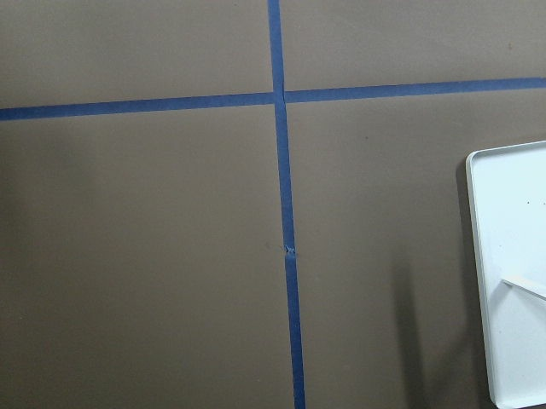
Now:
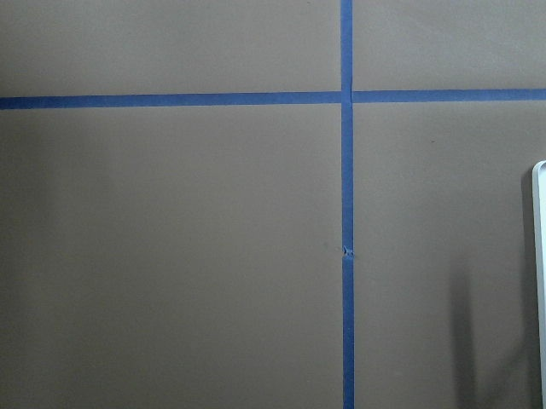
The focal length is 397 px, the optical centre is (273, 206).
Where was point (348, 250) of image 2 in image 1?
[290, 249]
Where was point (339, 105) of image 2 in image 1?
[272, 105]
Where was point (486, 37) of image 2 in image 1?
[414, 32]
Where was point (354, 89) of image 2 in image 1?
[286, 89]
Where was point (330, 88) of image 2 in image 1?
[262, 89]
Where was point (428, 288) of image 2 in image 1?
[371, 282]
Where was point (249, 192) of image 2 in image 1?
[188, 197]
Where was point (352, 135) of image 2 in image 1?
[287, 134]
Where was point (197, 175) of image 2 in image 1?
[134, 182]
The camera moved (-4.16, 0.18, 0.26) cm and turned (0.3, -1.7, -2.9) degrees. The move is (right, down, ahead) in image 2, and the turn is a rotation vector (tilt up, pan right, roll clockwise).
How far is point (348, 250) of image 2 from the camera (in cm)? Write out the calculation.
In image 1: (290, 249)
Lens distortion: small
Without the rotation = (290, 249) rotated by (-0.3, 1.7, 2.9) degrees = (300, 252)
Parallax in x = 300 − 348 = -48 px
Pixels from centre = 300 − 273 = 27 px
Depth = (focal length × move right − pixels from centre × move ahead) ÷ parallax = (397 × (-4.16) − 27 × 0.26) ÷ (-48) = (-1651.52 − 7.02) ÷ (-48) = -1658.54 ÷ (-48) = 34.6 cm
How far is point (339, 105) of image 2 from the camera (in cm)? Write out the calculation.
In image 1: (272, 105)
Lens distortion: small
Without the rotation = (272, 105) rotated by (-0.3, 1.7, 2.9) degrees = (289, 108)
Parallax in x = 289 − 339 = -50 px
Pixels from centre = 289 − 273 = 16 px
Depth = (focal length × move right − pixels from centre × move ahead) ÷ parallax = (397 × (-4.16) − 16 × 0.26) ÷ (-50) = (-1651.52 − 4.16) ÷ (-50) = -1655.68 ÷ (-50) = 33.1 cm
